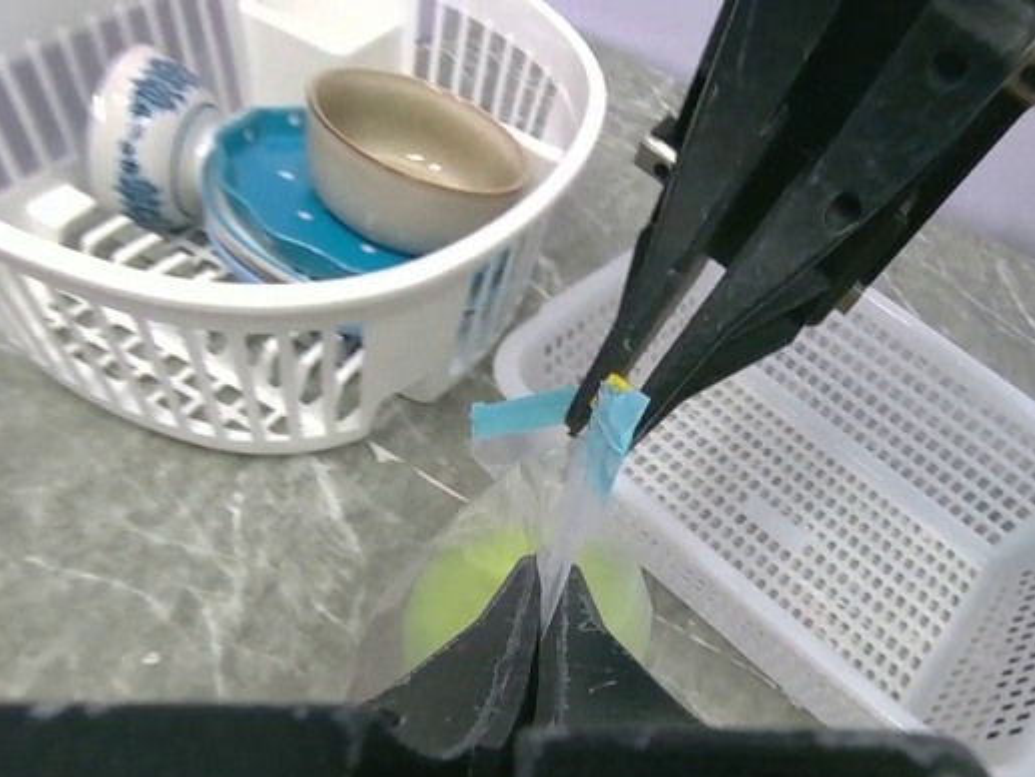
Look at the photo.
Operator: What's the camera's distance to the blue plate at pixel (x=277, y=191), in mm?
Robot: 496 mm.
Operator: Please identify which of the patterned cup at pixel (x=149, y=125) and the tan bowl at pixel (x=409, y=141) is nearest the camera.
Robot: The patterned cup.
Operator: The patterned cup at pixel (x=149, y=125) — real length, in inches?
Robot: 4.0 in.
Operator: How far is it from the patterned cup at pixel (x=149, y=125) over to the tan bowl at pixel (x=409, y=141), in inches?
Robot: 6.5 in.
